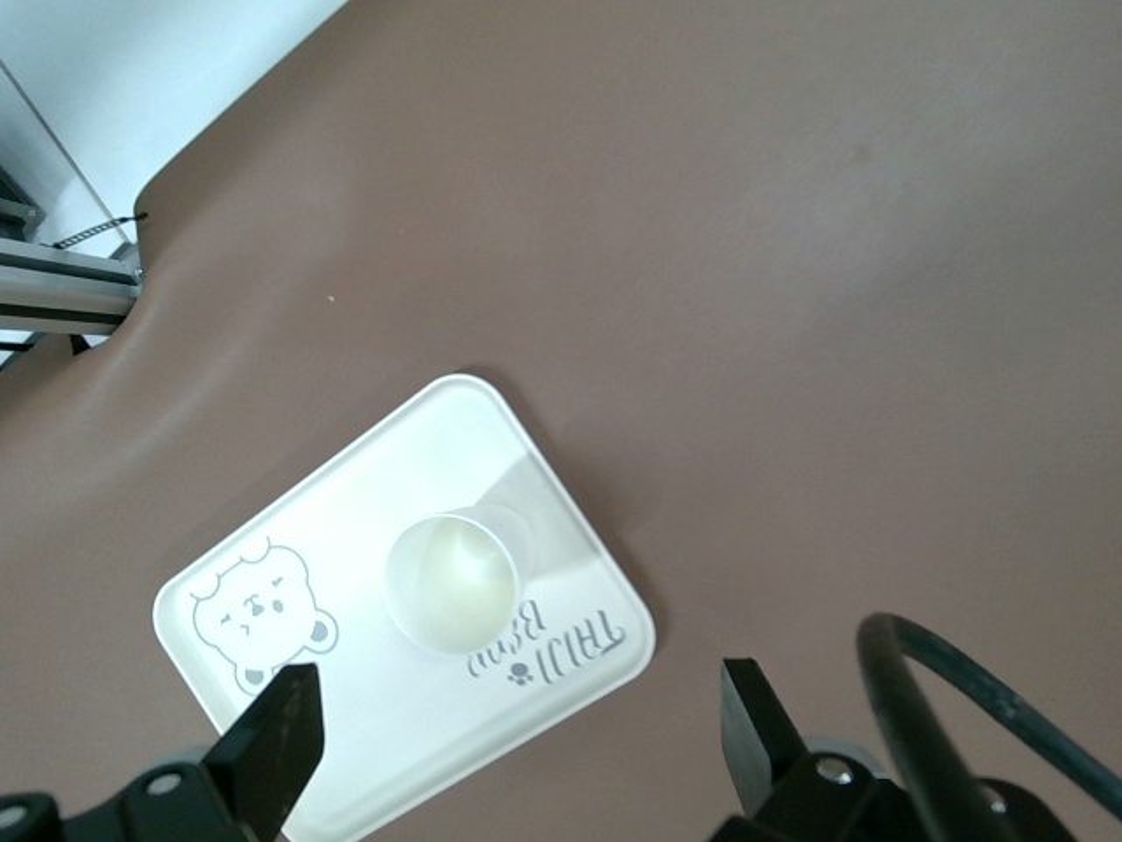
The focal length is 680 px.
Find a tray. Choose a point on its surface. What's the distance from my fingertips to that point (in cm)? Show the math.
Where the fingertips would meet: pixel (520, 670), depth ≈ 16.4 cm
Tray: pixel (316, 525), depth ≈ 45.8 cm
Ahead = object depth - fingertip depth = 45.8 - 16.4 = 29.4 cm
Right of the fingertips ≈ -15.7 cm
Down from the fingertips ≈ 0.9 cm
Straight-line distance = sqrt(ahead^2 + right^2 + down^2) = sqrt(29.4^2 + (-15.7)^2 + 0.9^2) = 33.3 cm
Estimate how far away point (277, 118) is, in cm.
44.3
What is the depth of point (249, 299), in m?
0.456
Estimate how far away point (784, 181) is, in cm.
38.8
